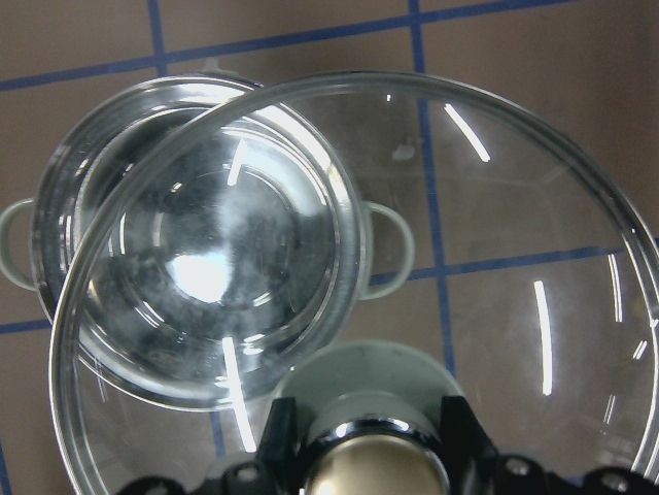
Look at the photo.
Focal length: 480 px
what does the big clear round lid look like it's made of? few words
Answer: Clear glass, metal rim
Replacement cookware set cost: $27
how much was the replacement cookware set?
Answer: The replacement cookware set cost $27.
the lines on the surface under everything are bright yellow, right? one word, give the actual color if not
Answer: Blue
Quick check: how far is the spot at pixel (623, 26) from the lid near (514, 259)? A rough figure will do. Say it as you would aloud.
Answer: two hundred thirty-two millimetres
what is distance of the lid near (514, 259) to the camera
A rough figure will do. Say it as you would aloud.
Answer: four hundred fifty-four millimetres
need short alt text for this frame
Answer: Gripper holding a lid near a pot
